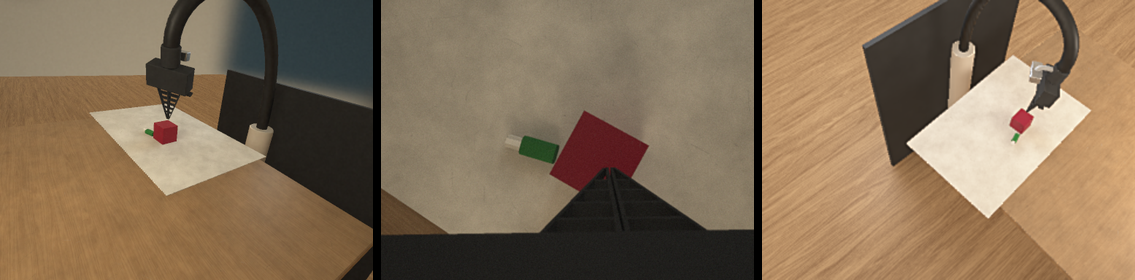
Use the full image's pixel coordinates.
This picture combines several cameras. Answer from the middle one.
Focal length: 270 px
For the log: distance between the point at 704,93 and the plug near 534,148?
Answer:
16.2 cm.
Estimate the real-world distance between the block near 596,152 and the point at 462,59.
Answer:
17.3 cm.
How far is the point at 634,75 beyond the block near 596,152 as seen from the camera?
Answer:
4.9 cm.
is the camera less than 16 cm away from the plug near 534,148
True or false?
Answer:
False.
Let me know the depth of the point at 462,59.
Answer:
27.5 cm.
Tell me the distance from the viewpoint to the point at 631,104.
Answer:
24.1 cm.
